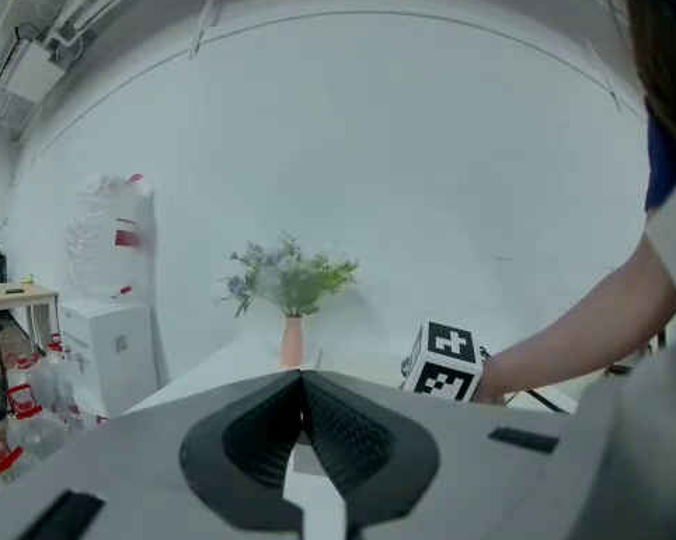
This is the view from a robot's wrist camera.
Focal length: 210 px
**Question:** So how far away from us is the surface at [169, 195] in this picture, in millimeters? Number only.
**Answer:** 657

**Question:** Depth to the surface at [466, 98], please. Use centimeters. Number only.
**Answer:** 61.0

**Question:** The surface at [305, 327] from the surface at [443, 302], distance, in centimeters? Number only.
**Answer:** 43.7

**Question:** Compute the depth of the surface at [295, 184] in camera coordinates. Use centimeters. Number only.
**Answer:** 63.7

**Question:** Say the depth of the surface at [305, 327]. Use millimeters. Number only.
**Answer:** 650

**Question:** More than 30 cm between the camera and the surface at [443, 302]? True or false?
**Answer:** true

